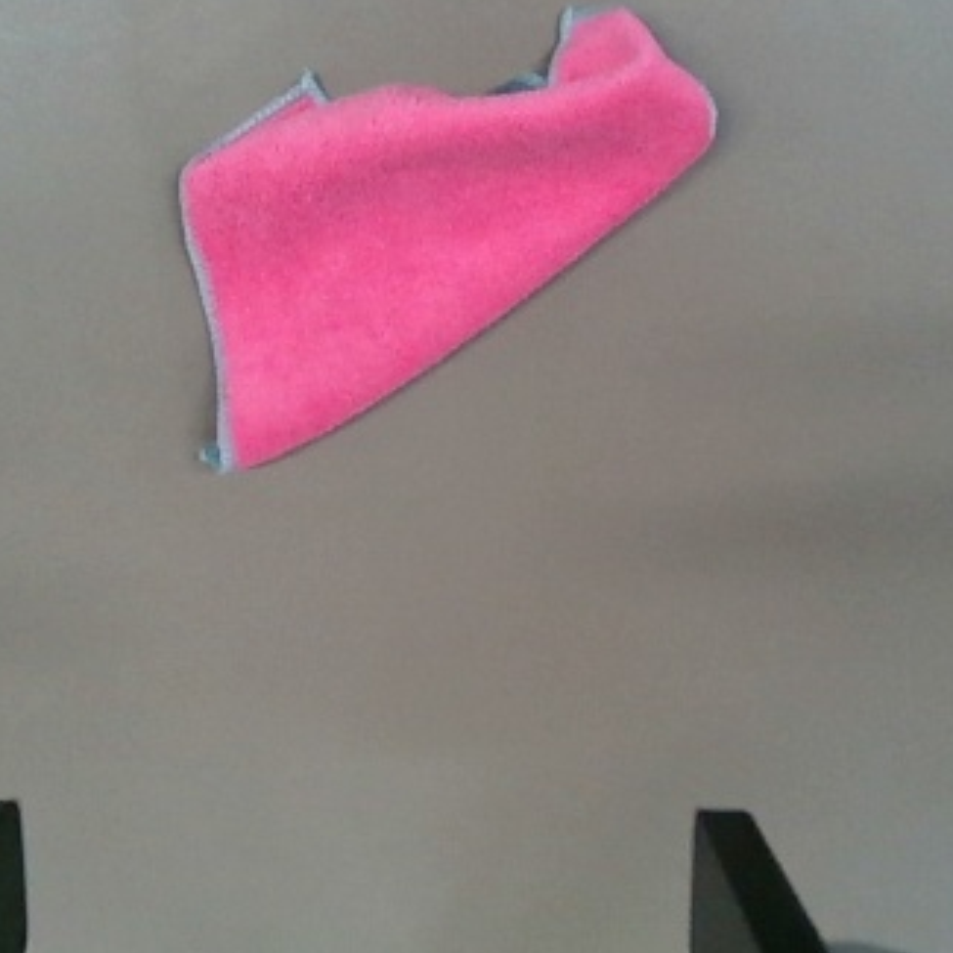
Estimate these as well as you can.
Sideways adjustment for the towel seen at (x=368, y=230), in cm? Answer: left by 2.0
Along the approach direction, how far is the towel past the fingertips, in cm? Answer: 36.3
